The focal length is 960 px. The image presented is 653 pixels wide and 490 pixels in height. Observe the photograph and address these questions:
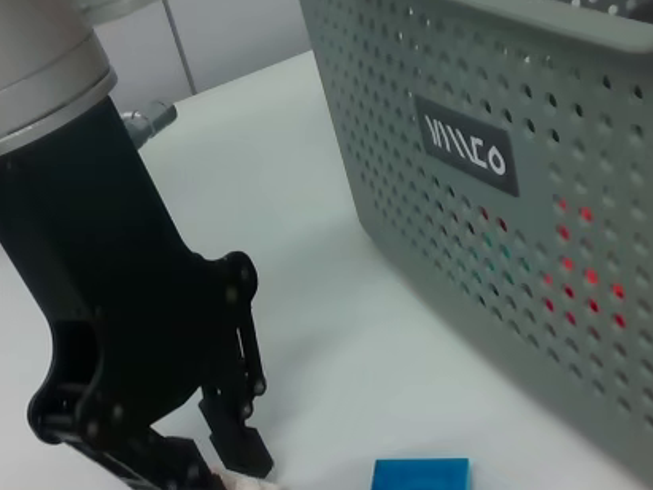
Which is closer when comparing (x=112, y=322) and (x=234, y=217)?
(x=112, y=322)

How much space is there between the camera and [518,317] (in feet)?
1.05

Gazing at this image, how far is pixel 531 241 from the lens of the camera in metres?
0.29

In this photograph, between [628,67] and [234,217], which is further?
[234,217]

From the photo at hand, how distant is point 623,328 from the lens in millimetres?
268

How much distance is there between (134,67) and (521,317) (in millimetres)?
435

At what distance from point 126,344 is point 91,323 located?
0.039ft

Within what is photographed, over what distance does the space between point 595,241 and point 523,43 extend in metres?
0.06

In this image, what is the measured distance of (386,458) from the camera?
13.46 inches

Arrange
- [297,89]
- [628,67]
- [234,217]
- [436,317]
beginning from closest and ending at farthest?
[628,67]
[436,317]
[234,217]
[297,89]

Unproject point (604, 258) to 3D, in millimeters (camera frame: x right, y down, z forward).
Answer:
(74, 4, 261)

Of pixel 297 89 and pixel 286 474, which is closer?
pixel 286 474

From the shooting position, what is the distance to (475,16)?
10.11 inches

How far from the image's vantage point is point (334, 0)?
355 millimetres

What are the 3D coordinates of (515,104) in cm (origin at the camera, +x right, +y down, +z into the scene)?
(5.1, -3.8, 26.4)

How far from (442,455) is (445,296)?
0.07 m

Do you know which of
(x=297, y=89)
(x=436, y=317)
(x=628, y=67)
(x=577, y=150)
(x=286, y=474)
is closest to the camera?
(x=628, y=67)

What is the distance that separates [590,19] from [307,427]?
199mm

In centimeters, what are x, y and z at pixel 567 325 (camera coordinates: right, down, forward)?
(7.2, 2.4, 29.4)

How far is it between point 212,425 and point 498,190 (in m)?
0.13

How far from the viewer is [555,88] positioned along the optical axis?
0.805 feet

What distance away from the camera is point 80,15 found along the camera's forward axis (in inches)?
9.24

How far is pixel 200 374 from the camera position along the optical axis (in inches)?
11.75
